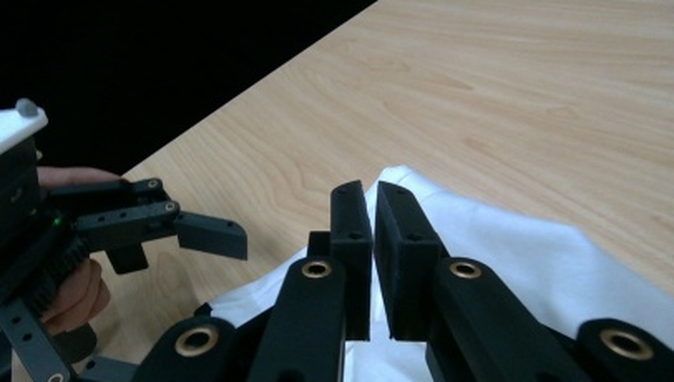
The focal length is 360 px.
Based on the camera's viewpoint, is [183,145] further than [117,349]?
Yes

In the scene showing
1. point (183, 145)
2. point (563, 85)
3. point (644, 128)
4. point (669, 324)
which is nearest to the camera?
point (669, 324)

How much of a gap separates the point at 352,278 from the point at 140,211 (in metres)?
0.152

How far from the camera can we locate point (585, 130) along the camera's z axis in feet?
0.790

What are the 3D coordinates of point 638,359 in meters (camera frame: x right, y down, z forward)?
(0.042, 0.024, 0.051)

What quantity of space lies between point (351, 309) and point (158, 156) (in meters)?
0.377

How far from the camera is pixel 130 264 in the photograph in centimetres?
19.7

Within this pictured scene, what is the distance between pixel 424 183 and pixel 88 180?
0.197 m

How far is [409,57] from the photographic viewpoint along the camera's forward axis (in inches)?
14.51

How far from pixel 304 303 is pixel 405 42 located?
1.264 ft

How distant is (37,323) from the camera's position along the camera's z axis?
0.141 metres

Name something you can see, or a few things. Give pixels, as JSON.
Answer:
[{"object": "white cloth", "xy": [517, 238]}]

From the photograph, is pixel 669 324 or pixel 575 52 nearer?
pixel 669 324

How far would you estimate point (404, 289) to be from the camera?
0.076m

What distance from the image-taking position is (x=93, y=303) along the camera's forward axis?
7.63 inches

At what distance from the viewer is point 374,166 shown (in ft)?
0.917

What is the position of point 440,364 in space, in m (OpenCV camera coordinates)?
(0.020, 0.033, 0.069)

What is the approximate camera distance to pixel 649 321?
13.4 centimetres
